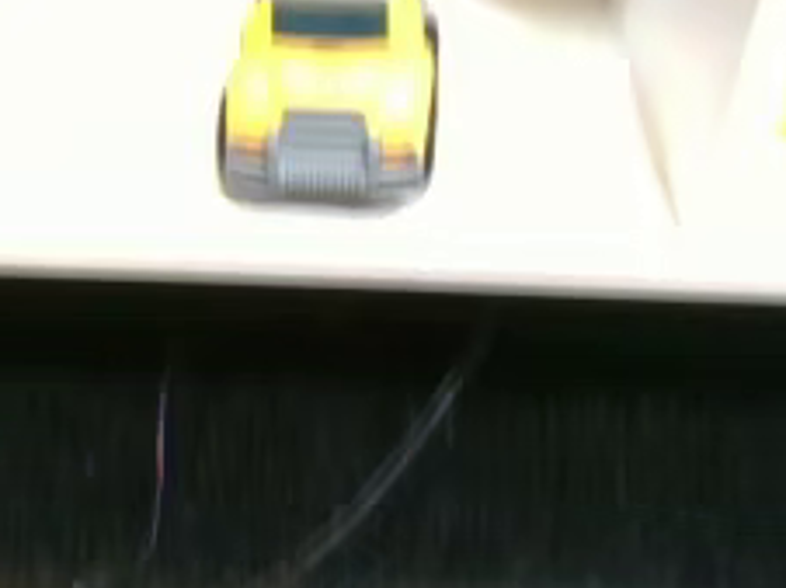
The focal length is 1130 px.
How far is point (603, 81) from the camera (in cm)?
38.8
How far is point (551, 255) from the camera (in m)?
0.32
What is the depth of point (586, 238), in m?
0.33
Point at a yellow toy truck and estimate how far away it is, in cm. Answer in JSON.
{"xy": [332, 92], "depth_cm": 30.2}
